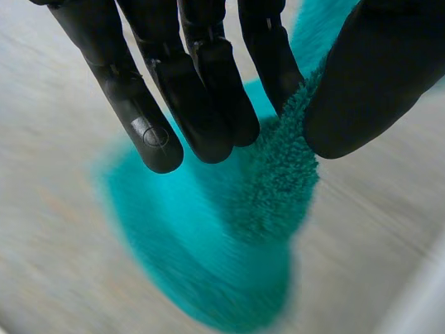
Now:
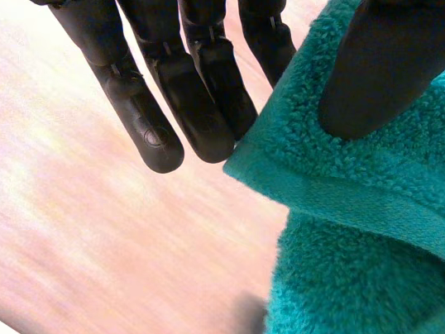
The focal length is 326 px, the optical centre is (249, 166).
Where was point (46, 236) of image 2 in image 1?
[112, 316]
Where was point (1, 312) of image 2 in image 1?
out of view
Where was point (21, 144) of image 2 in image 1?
[96, 235]
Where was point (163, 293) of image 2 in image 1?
out of view
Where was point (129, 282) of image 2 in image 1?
out of view
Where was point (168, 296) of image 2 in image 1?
out of view
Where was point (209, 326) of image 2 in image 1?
out of view
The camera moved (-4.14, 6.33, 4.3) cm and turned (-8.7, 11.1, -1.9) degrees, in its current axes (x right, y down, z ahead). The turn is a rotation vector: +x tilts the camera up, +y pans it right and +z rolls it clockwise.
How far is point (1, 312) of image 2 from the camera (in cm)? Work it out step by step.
Same point in image 1: out of view, so can't triangulate
Estimated depth ~ 49.6 cm
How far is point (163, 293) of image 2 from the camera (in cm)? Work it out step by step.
Same point in image 1: out of view, so can't triangulate
Estimated depth ~ 53.3 cm
